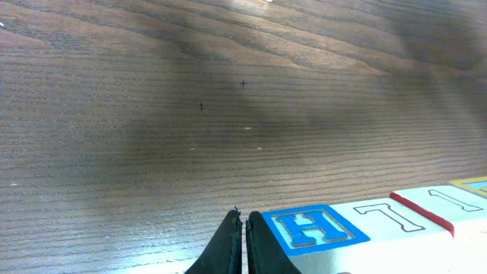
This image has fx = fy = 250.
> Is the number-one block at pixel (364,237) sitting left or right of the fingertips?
Right.
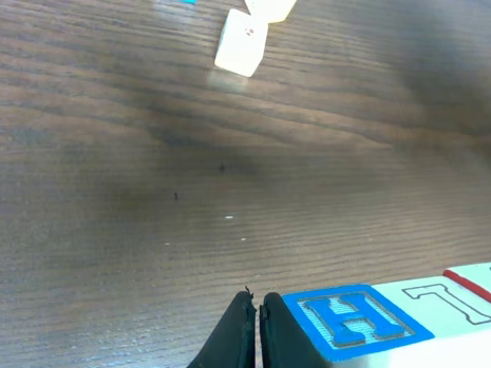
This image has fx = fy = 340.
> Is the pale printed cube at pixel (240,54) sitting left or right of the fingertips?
Left.
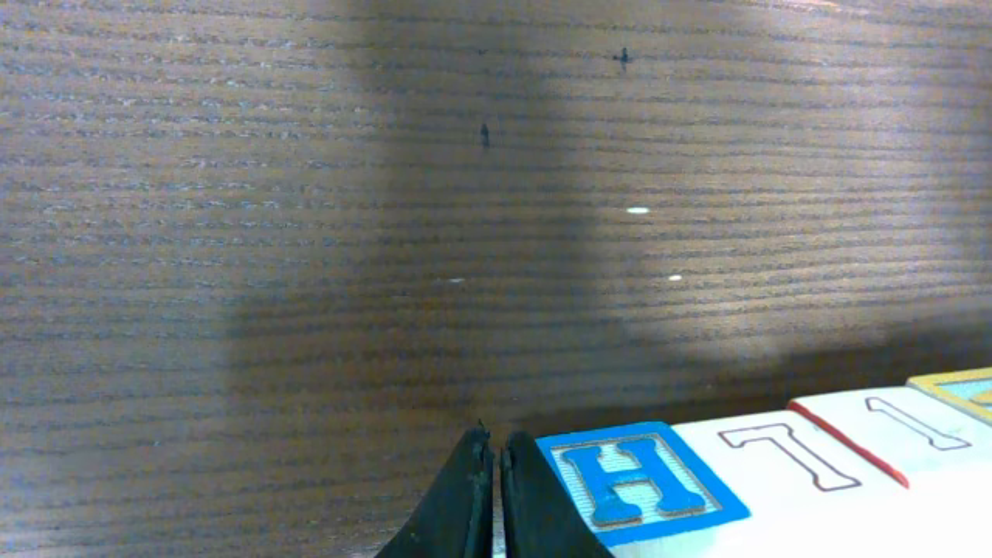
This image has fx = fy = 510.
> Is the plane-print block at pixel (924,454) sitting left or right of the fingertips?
Right.
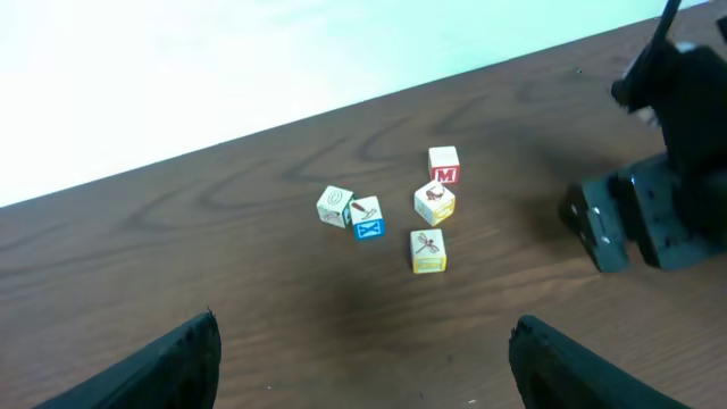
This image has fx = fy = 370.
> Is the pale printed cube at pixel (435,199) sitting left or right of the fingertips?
Right.
